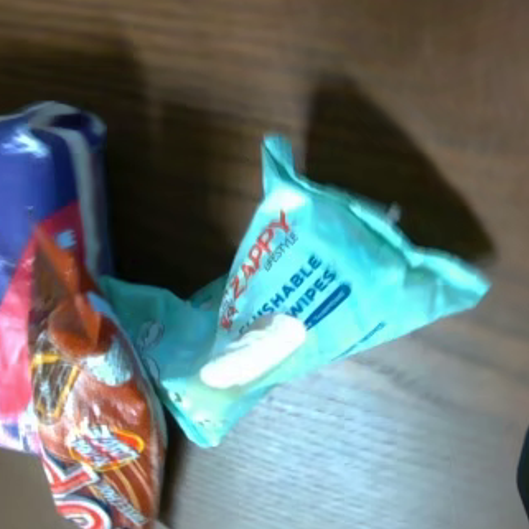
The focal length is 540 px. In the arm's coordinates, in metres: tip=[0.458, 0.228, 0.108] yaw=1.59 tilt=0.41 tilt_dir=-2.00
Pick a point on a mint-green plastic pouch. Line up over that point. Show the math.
Mint-green plastic pouch: pixel (332, 285)
Where the gripper would land: (325, 344)
Offset right in the picture ≈ 0.001 m
Offset up in the picture ≈ 0.019 m
Picture right, in the arm's axes = (cos(yaw), sin(yaw)) = (cos(1.59), sin(1.59)) = (-0.019, 1.000)
Picture up, in the arm's axes = (-sin(yaw), cos(yaw)) = (-1.000, -0.019)
Move = offset right × picture right + offset up × picture up = 0.001 × (-0.019, 1.000) + 0.019 × (-1.000, -0.019) = (-0.019, 0.001) m
New position = tip + move = (0.458, 0.228) + (-0.019, 0.001) = (0.439, 0.229) m
Distance to move = √((-0.019)² + 0.001²) = 0.019 m
Lined up to begin with (within 0.02 m)? 0.019 < 0.02, so yes
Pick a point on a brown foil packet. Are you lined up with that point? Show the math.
Brown foil packet: pixel (101, 426)
Where the gripper would land: (325, 344)
Offset right in the picture ≈ -0.072 m
Offset up in the picture ≈ -0.034 m
Picture right, in the arm's axes = (cos(yaw), sin(yaw)) = (cos(1.59), sin(1.59)) = (-0.019, 1.000)
Picture up, in the arm's axes = (-sin(yaw), cos(yaw)) = (-1.000, -0.019)
Move = offset right × picture right + offset up × picture up = -0.072 × (-0.019, 1.000) + (-0.034) × (-1.000, -0.019) = (0.035, -0.071) m
New position = tip + move = (0.458, 0.228) + (0.035, -0.071) = (0.493, 0.157) m
Distance to move = √(0.035² + (-0.071)²) = 0.079 m
Lined up (within 0.02 m)? 0.079 ≥ 0.02, so no
